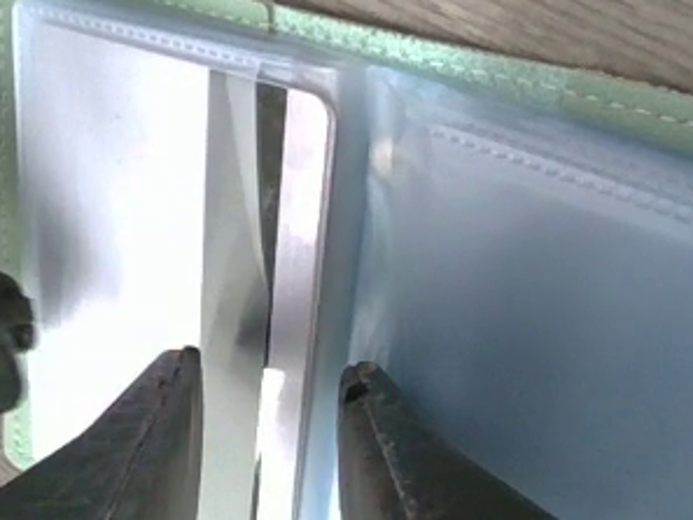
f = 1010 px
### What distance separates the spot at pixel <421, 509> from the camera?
0.089 meters

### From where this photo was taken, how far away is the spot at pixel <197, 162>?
0.153 meters

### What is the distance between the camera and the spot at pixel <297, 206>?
0.145 meters

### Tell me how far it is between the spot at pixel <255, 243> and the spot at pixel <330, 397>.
0.027 meters

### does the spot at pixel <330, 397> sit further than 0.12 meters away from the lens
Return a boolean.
True

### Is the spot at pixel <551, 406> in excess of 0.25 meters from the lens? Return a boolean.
False

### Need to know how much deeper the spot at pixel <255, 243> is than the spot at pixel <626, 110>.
0.031 meters

